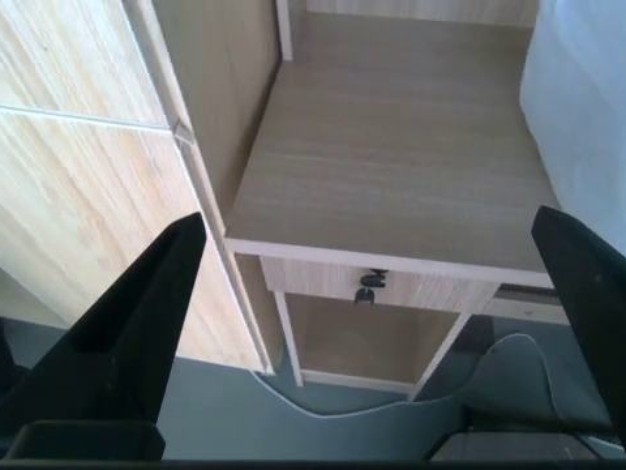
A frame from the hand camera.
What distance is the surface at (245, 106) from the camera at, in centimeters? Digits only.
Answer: 54.4
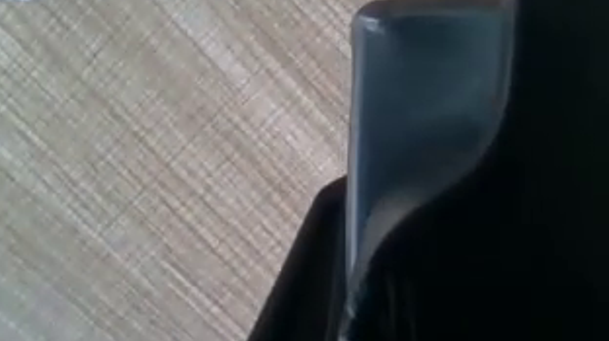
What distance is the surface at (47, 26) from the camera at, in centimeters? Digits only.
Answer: 18.1
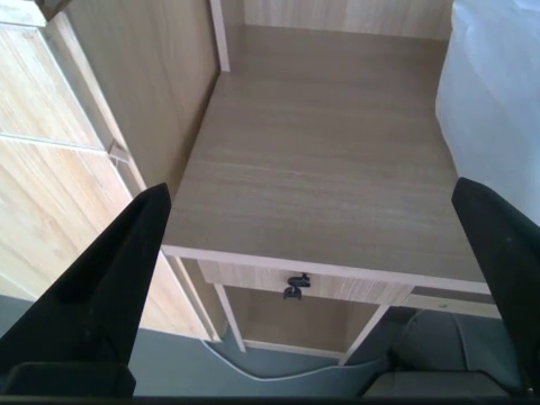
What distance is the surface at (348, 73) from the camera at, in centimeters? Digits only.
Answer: 60.2
